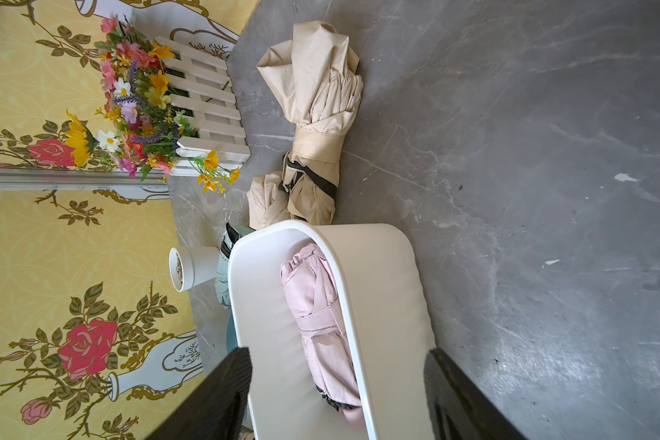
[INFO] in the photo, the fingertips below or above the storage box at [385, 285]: Below
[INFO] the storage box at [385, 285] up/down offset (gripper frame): 4.5 cm down
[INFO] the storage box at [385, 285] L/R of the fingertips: Right
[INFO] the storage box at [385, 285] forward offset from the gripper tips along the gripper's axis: 9.4 cm
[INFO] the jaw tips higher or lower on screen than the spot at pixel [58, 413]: Higher
